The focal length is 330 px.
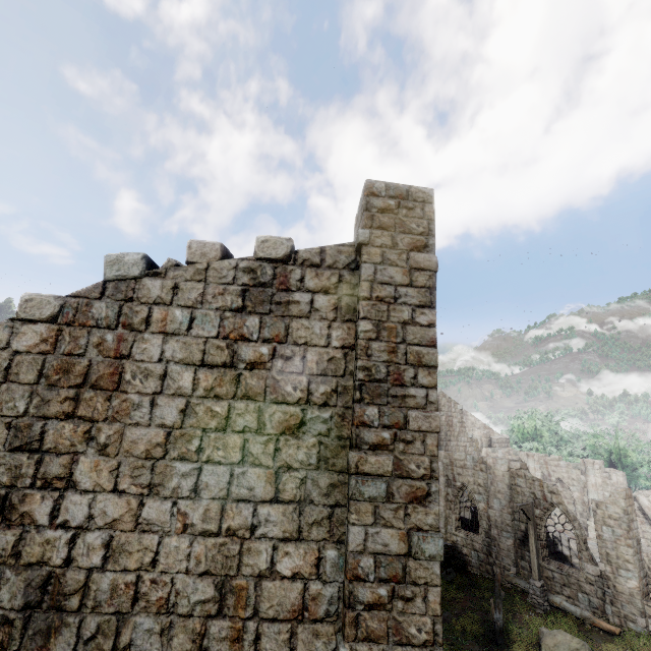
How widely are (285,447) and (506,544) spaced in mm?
20980

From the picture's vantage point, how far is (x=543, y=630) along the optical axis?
12.6 metres

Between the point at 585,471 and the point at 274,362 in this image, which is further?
the point at 585,471

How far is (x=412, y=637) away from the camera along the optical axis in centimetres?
423

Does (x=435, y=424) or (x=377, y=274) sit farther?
(x=377, y=274)

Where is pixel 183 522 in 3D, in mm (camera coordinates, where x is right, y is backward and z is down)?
(-2023, -4641, 2806)

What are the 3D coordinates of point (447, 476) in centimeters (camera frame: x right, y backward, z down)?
(869, -2328, 1080)

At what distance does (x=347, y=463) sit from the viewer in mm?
4926

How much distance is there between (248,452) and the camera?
494 cm

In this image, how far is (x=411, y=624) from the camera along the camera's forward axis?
4277mm

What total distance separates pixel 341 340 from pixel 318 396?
991mm

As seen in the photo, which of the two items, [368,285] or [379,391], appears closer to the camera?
[379,391]

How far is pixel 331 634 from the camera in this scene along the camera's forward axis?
441 centimetres

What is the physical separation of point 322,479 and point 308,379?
1.51 meters

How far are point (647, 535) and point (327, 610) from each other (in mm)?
33444

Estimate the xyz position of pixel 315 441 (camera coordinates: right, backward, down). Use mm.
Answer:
(-150, -5039, 1803)

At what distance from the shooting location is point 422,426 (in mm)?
4918

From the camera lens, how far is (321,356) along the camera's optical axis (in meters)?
5.38

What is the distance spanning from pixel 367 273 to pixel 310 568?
4.50 m

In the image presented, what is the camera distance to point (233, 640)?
431 cm

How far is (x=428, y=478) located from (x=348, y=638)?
2231 mm
